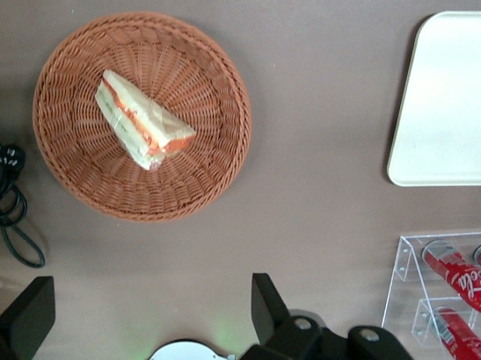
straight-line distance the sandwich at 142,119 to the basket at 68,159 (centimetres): 13
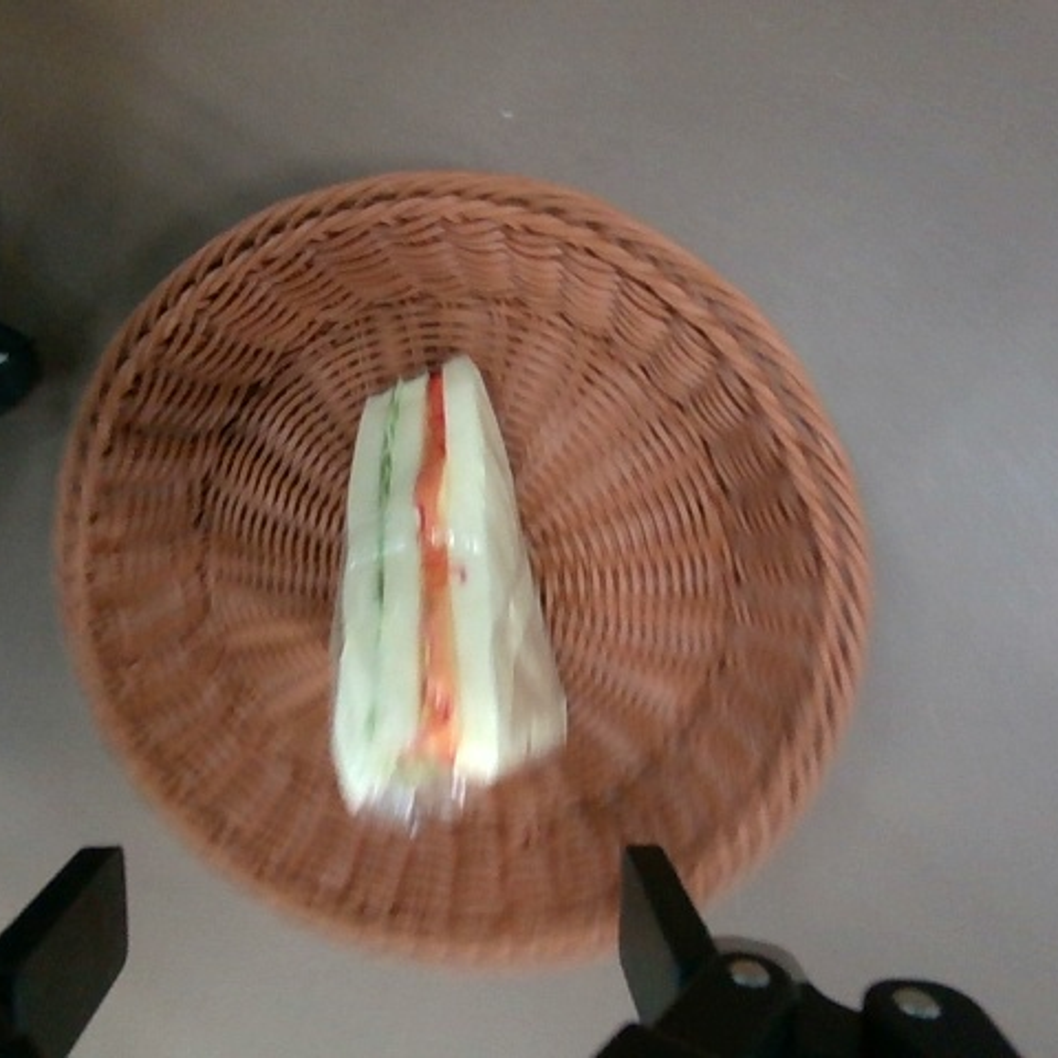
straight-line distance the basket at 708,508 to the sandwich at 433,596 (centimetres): 11
